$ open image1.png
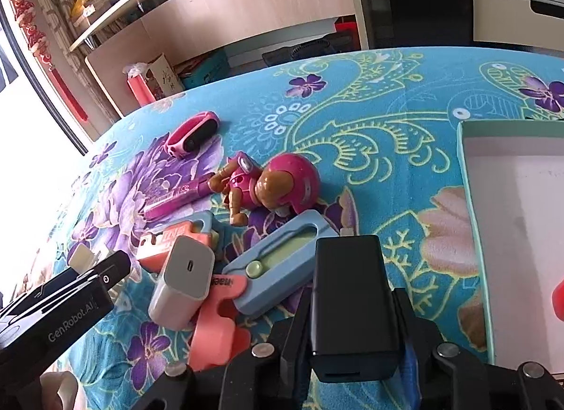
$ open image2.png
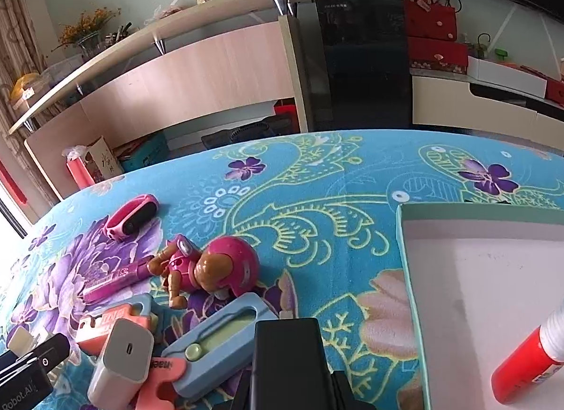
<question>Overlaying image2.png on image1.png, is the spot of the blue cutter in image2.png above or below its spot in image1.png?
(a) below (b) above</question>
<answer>(a) below</answer>
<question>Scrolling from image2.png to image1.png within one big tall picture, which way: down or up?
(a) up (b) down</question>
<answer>(b) down</answer>
